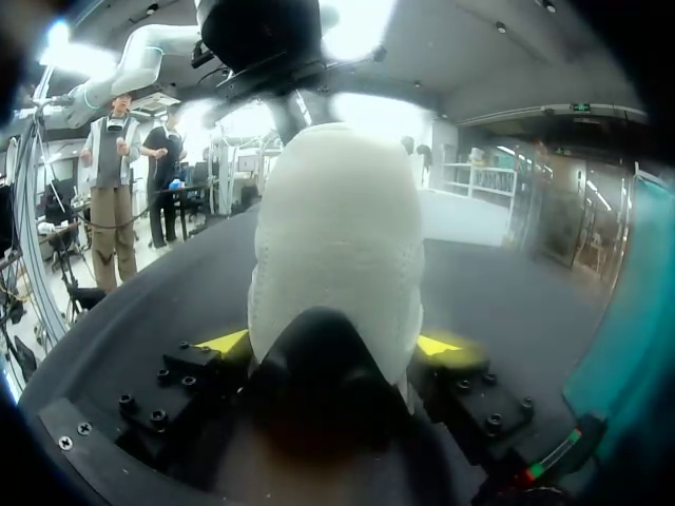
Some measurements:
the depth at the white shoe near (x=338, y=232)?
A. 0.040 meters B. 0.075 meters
B
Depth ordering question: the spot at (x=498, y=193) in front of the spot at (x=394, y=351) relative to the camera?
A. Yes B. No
B
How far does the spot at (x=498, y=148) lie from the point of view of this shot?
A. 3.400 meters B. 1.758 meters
A
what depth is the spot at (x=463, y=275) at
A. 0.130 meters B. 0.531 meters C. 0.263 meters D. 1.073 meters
C
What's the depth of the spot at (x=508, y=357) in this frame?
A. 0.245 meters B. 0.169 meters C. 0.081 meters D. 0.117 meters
D
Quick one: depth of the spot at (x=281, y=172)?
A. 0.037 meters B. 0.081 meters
B
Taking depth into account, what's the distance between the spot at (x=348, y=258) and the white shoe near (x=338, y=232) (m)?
0.010 meters
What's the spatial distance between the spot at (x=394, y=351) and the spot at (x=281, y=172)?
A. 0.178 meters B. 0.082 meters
B
